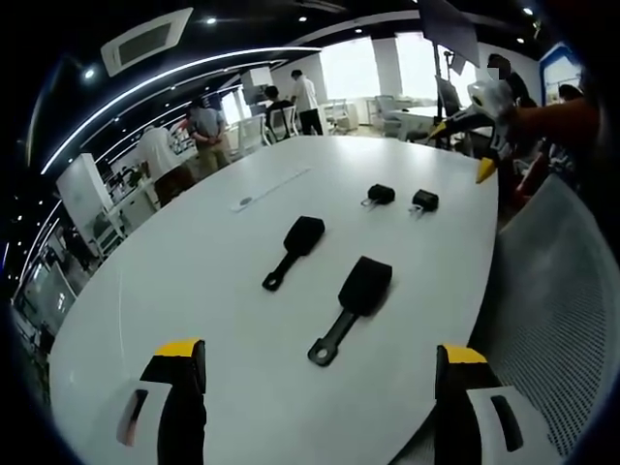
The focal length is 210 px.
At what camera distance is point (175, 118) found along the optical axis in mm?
3443

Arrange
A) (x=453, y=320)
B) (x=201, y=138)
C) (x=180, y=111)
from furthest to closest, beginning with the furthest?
(x=180, y=111) → (x=201, y=138) → (x=453, y=320)

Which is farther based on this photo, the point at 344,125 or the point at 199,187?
the point at 344,125

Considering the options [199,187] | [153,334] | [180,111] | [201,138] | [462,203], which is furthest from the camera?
[180,111]

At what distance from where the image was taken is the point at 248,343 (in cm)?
24.5

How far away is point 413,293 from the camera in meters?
0.260

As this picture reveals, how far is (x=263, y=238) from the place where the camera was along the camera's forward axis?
0.405 metres

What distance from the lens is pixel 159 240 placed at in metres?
0.509

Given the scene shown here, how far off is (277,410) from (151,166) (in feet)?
9.628

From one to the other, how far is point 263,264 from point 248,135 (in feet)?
7.217

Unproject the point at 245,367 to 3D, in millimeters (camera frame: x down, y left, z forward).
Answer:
(155, 96, 219)

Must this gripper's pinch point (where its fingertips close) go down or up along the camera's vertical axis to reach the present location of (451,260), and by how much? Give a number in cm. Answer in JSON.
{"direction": "up", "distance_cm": 3.8}

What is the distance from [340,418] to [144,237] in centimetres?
81.2

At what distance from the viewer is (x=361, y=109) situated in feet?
12.686

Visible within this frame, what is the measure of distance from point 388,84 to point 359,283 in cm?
487.0

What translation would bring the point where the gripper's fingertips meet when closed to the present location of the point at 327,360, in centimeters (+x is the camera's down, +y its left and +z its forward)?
(7.3, -0.5, 9.7)

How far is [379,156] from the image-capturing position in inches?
25.45

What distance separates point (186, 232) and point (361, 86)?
4861mm

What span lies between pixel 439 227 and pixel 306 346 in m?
0.313

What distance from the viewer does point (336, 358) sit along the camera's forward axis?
8.49 inches

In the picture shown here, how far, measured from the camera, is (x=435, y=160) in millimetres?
583

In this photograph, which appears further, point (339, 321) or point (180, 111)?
point (180, 111)

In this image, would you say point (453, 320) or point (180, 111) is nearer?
point (453, 320)

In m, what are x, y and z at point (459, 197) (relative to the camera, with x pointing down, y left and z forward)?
(-0.122, -0.338, 0.407)

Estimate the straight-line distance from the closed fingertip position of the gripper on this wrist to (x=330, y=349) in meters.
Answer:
0.123

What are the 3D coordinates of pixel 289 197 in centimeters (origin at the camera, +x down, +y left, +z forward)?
(-12.9, 8.1, 51.6)

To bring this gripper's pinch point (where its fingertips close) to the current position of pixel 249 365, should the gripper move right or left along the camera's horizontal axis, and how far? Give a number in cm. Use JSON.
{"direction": "left", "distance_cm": 9.4}
